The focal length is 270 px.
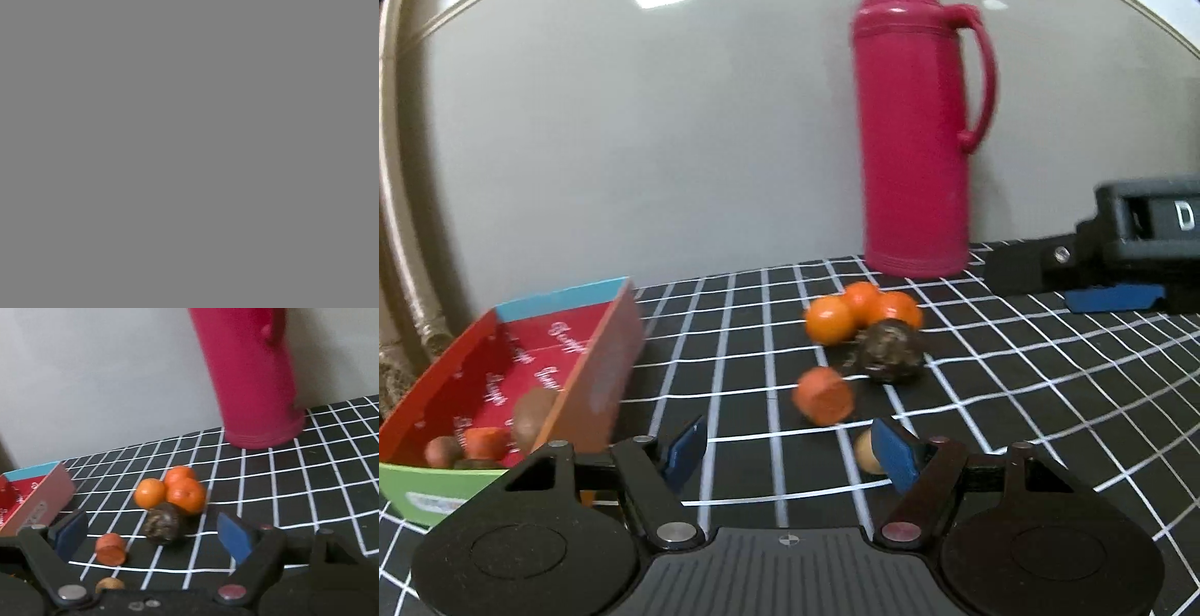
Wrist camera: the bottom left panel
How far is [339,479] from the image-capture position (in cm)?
26.8

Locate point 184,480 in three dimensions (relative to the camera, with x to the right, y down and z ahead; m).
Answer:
(-0.005, 0.021, 0.294)

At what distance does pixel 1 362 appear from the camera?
52.6cm

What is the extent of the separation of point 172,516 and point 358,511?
7.29 inches

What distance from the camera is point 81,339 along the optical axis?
0.471 meters

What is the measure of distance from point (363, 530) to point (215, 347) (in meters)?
0.276

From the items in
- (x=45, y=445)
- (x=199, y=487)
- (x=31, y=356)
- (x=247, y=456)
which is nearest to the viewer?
(x=199, y=487)

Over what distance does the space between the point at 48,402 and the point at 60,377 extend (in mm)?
76

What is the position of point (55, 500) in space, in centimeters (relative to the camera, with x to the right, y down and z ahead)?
(-20.3, 6.1, 37.5)

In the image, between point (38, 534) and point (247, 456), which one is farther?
point (247, 456)

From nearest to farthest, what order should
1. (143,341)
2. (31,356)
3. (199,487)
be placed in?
(199,487) → (143,341) → (31,356)

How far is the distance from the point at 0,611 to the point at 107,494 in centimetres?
36.2

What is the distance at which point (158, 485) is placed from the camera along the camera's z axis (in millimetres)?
314

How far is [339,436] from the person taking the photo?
1.103ft

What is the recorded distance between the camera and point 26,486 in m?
0.452

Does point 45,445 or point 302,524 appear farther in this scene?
point 45,445

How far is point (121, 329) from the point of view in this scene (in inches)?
17.70

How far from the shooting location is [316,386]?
430mm

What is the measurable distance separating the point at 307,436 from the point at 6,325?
0.667 meters

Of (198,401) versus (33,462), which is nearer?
(198,401)

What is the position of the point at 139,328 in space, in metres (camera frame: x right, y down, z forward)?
(-0.086, -0.243, 0.442)

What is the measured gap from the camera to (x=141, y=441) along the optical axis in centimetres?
56.6

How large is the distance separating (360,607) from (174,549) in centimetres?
22.7
